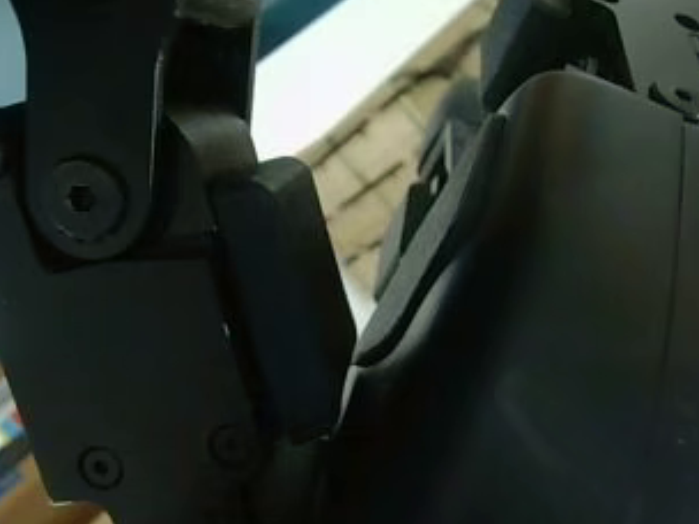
Operator: Estimate the true distance between the surface at (132, 109) and the surface at (281, 309). In cm, please.
Robot: 2.8 centimeters
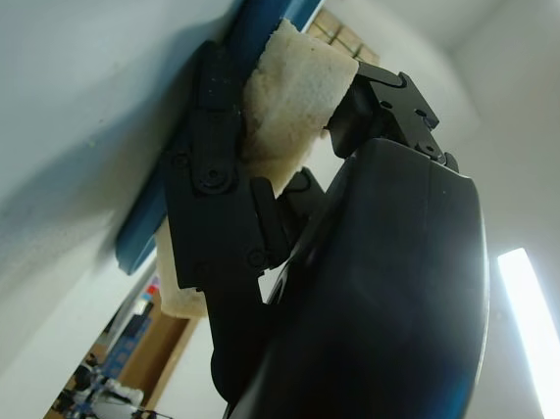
Operator: Estimate the true distance between the surface at (188, 350) and the surface at (207, 353). In cm, please.
Robot: 22.6 centimeters
